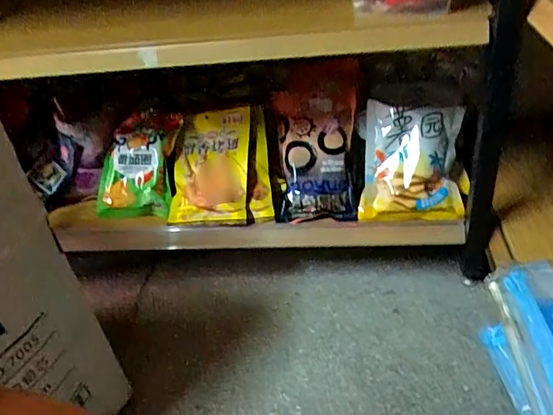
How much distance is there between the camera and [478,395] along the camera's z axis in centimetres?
71.2

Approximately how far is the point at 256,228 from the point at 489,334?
1.347ft

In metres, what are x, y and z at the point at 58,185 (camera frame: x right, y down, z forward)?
(-0.449, -0.046, 1.026)

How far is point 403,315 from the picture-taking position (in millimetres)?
863

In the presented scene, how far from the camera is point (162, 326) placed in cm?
96.3

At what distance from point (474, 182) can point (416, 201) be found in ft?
0.33

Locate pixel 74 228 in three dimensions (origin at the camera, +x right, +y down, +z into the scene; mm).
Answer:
(-394, 40, 970)

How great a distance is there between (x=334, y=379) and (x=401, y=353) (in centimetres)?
12.0

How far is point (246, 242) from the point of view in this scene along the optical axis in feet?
2.88

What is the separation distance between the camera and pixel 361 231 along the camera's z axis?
84.7cm

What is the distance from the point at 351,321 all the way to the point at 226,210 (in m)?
0.28

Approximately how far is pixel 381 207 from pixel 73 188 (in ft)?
2.03

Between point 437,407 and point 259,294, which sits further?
point 259,294

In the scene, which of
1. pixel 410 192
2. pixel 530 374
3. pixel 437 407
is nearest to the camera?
pixel 530 374

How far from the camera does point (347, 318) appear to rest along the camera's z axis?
2.789 feet

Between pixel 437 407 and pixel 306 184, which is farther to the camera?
pixel 306 184

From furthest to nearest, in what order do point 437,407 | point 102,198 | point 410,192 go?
point 102,198 → point 410,192 → point 437,407

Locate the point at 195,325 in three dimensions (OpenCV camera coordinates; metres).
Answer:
(-0.155, 0.225, 0.950)

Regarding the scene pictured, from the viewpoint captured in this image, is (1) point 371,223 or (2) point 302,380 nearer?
(2) point 302,380

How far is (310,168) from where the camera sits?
88.6 centimetres

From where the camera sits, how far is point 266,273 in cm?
92.3

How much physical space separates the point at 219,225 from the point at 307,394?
12.64 inches

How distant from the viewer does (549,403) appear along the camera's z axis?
1.594ft
